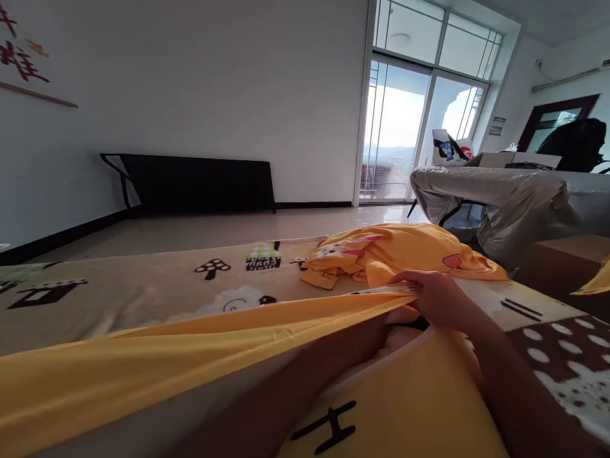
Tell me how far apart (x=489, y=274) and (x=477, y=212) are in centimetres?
185.4

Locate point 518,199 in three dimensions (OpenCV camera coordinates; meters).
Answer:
(0.944, -0.176, 0.698)

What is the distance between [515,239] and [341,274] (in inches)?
36.95

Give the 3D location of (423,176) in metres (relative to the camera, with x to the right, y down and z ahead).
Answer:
(0.835, -0.497, 1.292)

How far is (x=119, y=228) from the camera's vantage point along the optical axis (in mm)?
2102

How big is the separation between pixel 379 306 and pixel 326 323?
64 mm

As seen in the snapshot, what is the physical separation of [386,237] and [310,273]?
0.820 feet

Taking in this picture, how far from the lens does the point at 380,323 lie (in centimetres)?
24.6

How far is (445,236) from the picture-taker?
1.771 ft

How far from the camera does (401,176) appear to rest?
4.197 metres

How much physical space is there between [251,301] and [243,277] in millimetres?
127

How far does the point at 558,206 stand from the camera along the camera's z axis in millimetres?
586

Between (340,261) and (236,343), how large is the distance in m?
0.356

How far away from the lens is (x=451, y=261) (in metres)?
0.484

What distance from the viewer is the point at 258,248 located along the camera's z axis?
814 mm

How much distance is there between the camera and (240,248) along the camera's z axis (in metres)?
0.824

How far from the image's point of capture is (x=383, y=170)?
110.47 inches

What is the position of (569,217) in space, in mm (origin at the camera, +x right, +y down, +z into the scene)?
(1082, -63, 590)
